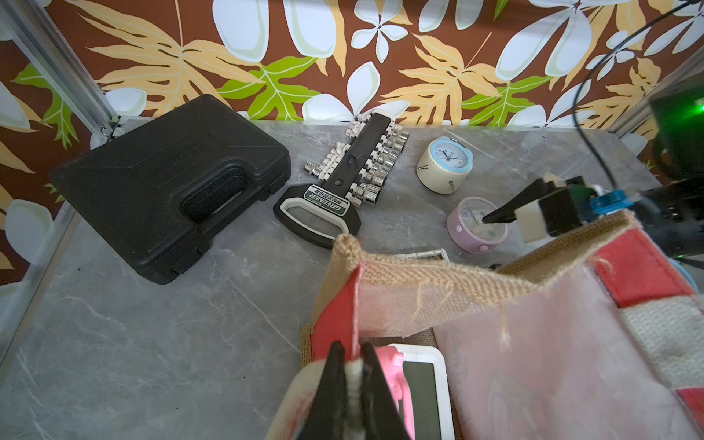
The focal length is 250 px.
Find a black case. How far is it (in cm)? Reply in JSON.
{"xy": [152, 188], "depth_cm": 30.0}
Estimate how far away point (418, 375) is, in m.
0.26
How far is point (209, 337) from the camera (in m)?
0.29
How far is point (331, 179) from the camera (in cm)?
41.0
